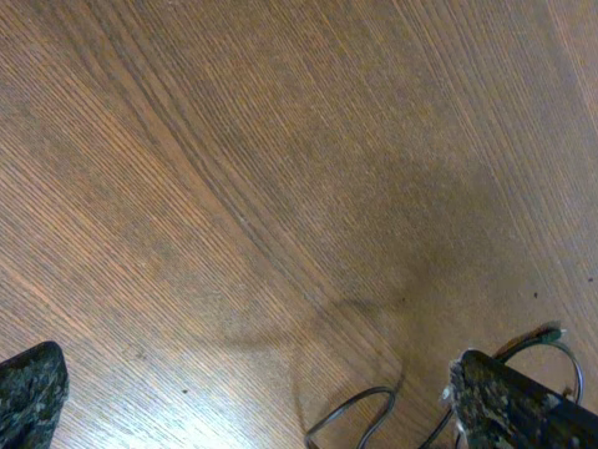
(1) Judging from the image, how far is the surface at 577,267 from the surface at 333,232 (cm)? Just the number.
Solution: 24.5
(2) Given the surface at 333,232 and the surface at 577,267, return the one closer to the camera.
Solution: surface at 333,232
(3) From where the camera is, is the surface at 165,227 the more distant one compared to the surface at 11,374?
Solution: yes
